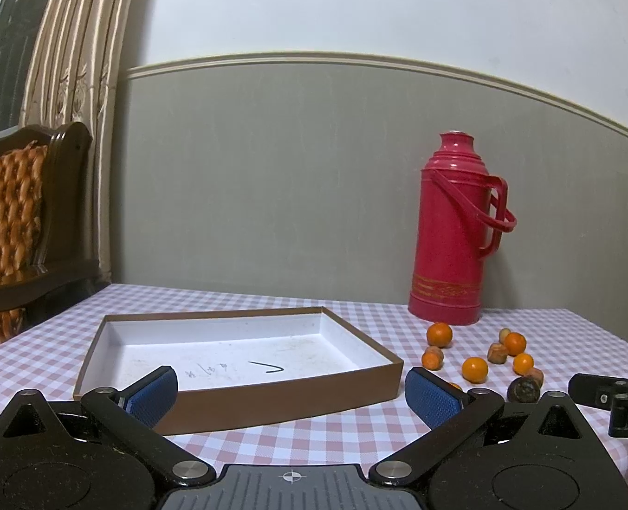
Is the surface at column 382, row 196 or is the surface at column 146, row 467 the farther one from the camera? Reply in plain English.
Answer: Between the surface at column 382, row 196 and the surface at column 146, row 467, the one lying at greater depth is the surface at column 382, row 196.
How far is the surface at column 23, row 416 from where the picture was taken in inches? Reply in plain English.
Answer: The distance between the lens and the surface at column 23, row 416 is 2.4 inches.
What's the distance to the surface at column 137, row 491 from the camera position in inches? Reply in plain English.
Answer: The distance between the lens and the surface at column 137, row 491 is 1.8 inches.
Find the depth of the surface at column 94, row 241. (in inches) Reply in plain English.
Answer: Relative to the camera, the surface at column 94, row 241 sits at a depth of 28.2 inches.
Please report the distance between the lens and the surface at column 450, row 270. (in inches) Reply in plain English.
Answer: Looking through the camera, the surface at column 450, row 270 is about 23.8 inches away.
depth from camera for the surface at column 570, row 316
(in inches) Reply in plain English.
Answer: Along the camera's viewing axis, the surface at column 570, row 316 is 26.7 inches out.
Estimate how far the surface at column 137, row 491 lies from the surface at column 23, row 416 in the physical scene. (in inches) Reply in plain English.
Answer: As the crow flies, the surface at column 23, row 416 to the surface at column 137, row 491 is 2.0 inches.
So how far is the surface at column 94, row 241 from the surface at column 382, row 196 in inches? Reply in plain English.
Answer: The actual distance between the surface at column 94, row 241 and the surface at column 382, row 196 is close to 26.7 inches.
